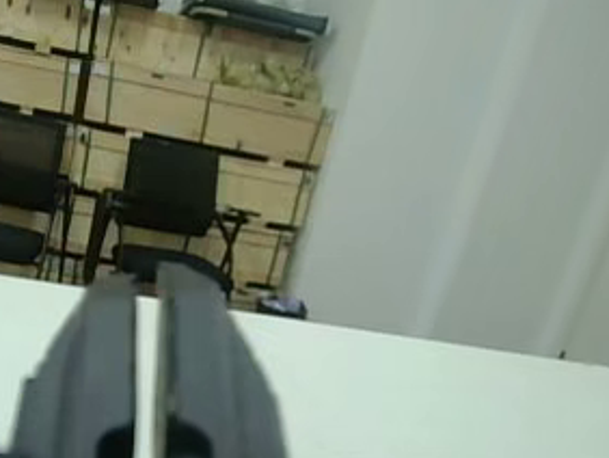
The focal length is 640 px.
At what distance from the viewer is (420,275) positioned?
2.95 metres

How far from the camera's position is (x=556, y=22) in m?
2.83

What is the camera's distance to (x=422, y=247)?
9.683 feet

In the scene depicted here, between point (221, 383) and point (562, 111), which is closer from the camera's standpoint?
point (221, 383)

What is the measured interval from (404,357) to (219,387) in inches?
24.65

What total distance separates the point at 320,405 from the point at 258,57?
2.84 m

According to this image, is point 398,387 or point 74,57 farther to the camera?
point 74,57

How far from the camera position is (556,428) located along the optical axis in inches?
22.75

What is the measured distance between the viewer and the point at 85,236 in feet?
9.64

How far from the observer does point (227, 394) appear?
8.0 cm

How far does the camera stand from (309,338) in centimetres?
67.5

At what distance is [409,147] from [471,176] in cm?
27.0

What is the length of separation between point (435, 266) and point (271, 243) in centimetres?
73.3

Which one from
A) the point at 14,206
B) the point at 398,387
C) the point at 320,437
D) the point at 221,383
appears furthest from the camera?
the point at 14,206

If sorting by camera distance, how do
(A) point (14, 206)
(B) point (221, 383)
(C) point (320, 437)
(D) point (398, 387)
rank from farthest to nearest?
(A) point (14, 206) → (D) point (398, 387) → (C) point (320, 437) → (B) point (221, 383)

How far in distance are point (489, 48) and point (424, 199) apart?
0.60 m

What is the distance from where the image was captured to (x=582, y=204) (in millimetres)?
2905

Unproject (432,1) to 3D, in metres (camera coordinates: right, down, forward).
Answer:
(0.453, -0.839, 2.787)

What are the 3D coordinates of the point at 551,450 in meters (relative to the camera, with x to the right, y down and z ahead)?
(0.186, 0.170, 0.523)

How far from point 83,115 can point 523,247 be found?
1.99 m

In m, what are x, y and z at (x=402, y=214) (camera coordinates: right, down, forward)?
(0.402, -0.048, 2.942)

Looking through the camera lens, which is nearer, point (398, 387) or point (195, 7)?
point (398, 387)

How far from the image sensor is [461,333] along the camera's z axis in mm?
2891
